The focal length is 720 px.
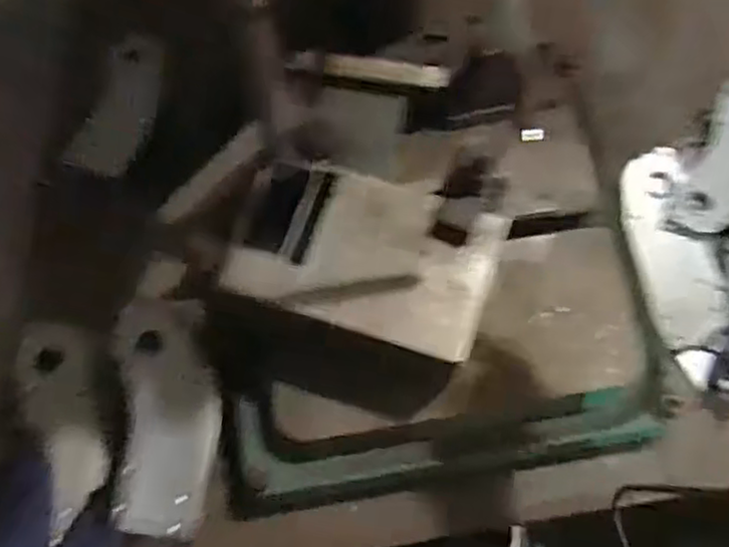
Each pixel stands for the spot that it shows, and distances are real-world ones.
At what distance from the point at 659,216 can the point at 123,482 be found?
0.513 meters

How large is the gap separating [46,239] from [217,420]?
248 mm

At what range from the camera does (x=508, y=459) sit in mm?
571

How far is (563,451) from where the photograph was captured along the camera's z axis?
0.579 meters

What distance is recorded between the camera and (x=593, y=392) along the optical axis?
568 millimetres

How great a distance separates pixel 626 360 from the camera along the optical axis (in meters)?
0.573

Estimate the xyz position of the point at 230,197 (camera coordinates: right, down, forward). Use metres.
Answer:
(-0.097, -0.050, 0.530)

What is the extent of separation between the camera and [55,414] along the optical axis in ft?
1.860

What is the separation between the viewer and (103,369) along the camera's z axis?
57.5 cm

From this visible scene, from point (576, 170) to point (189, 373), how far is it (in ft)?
1.221

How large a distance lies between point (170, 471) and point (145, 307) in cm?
13.6

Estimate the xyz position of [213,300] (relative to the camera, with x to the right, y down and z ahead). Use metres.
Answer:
(-0.122, 0.027, 0.581)

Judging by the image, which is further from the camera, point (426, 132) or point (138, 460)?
point (426, 132)

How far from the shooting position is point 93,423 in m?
0.566

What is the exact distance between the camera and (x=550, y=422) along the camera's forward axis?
1.879 ft

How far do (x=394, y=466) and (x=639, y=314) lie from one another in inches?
9.51

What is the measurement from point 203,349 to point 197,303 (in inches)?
1.51

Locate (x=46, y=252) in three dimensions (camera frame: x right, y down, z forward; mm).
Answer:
(-293, -13, 672)

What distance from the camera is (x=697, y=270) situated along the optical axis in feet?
2.178

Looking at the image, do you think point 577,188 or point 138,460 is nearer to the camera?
point 138,460
